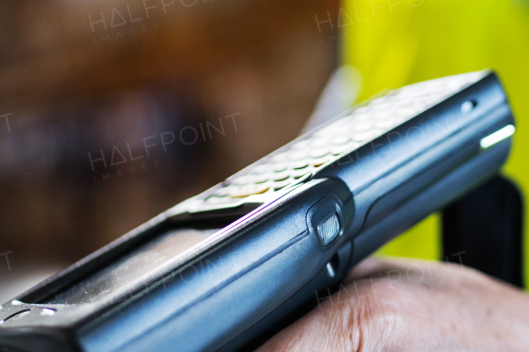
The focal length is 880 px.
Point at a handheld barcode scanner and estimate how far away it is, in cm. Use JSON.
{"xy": [237, 261], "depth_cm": 26.7}
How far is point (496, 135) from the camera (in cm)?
34.6
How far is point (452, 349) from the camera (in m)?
0.316
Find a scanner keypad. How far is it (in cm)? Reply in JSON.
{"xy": [326, 143], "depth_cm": 34.4}
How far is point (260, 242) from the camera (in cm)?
27.4
